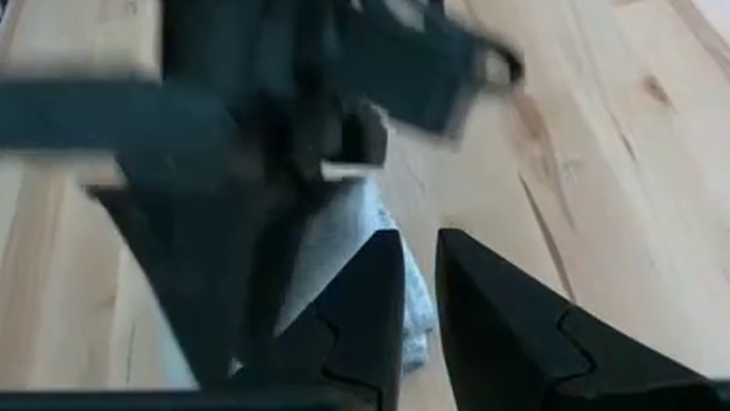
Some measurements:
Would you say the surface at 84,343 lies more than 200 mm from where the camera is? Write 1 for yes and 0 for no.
1
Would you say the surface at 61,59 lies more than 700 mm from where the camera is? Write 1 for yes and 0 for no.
0
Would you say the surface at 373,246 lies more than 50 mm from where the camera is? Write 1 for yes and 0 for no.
1
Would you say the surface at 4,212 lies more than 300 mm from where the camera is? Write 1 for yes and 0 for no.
1
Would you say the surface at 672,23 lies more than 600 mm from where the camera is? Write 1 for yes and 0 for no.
0
